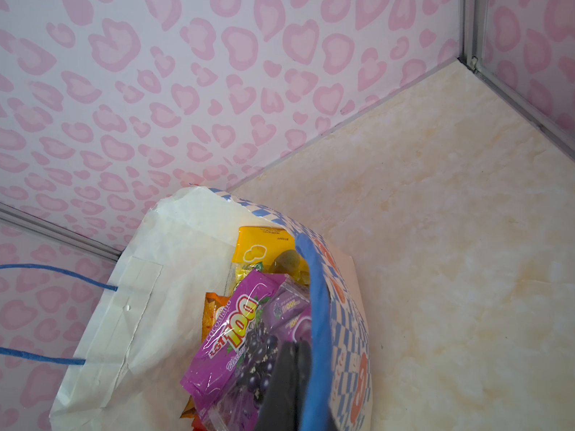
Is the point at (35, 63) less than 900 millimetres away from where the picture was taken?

yes

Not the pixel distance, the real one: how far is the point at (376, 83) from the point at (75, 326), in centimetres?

Roughly 106.4 centimetres.

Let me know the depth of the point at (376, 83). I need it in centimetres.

Around 55.2 centimetres.

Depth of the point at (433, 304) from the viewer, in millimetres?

Looks like 326 millimetres.

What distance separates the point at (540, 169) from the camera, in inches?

Approximately 13.1 inches.

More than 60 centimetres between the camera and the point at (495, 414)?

no

